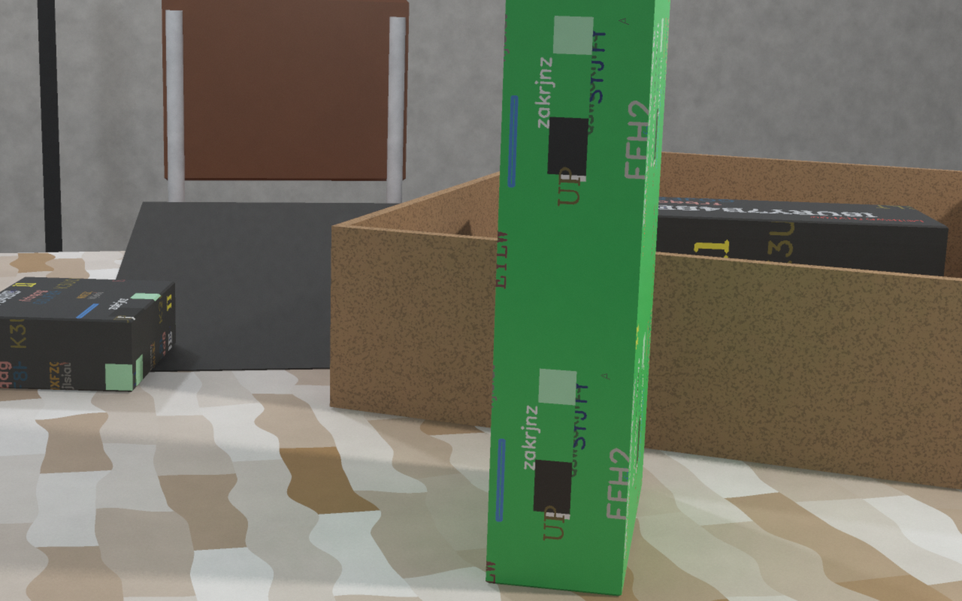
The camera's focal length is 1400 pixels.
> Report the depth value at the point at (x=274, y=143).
roughly 242.3 cm
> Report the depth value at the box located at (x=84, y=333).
roughly 57.8 cm
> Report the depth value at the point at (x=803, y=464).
roughly 51.3 cm
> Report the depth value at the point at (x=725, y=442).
roughly 52.1 cm
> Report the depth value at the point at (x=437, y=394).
roughly 55.5 cm
